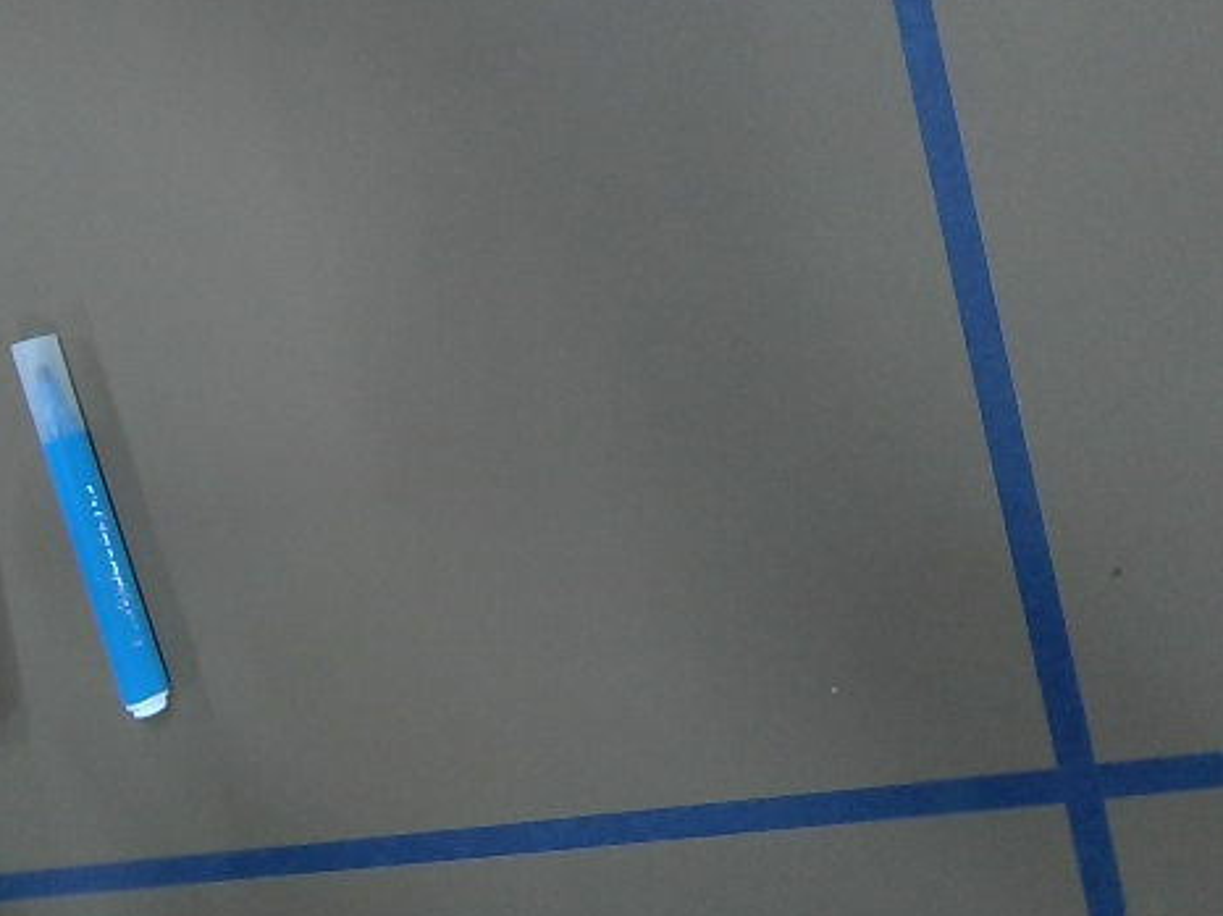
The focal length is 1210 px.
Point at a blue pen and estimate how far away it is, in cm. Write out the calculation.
Pixel: (90, 520)
Edge pixels: (34, 340), (153, 713)
Size in pixels = √((153 − 34)² + (713 − 340)²) = 392 px
Physical size ≈ 13.2 cm
Distance = focal length × physical size ÷ size in pixels = 1210 × 13.2 ÷ 392 = 40.7 cm
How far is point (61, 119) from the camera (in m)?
0.418
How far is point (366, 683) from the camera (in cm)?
39.6
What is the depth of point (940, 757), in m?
0.349
